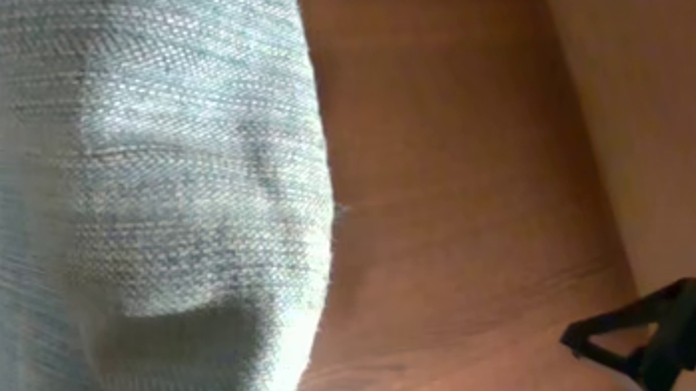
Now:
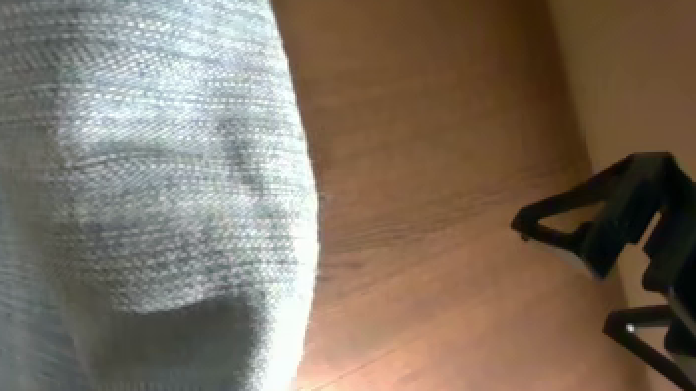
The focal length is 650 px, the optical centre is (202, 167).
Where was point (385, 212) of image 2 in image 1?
[427, 314]
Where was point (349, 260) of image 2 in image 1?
[393, 362]
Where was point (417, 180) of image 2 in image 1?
[457, 282]
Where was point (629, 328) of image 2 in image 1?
out of view
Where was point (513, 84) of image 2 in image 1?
[548, 186]
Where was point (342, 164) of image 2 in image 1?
[384, 266]
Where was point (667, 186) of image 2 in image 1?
out of view
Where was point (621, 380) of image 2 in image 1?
out of view
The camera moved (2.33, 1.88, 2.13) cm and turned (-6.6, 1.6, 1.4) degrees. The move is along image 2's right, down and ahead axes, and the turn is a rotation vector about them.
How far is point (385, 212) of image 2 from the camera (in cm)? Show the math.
Match in image 1: (427, 314)
Lens distortion: small
Corrected for the turn = (427, 314) rotated by (6.6, -1.6, -1.4) degrees = (405, 231)
Shift in x = 405 − 385 = 20 px
Pixels from centre = 405 − 202 = 203 px
Depth = (focal length × move right − pixels from centre × move ahead) / shift = (650 × 2.33 − 203 × 2.13) / 20 = (1514.5 − 432.39) / 20 = 1082.11 / 20 = 54.1 cm
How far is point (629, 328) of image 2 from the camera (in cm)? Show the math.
Match in image 1: out of view, so can't triangulate
Estimated depth ≈ 39.0 cm
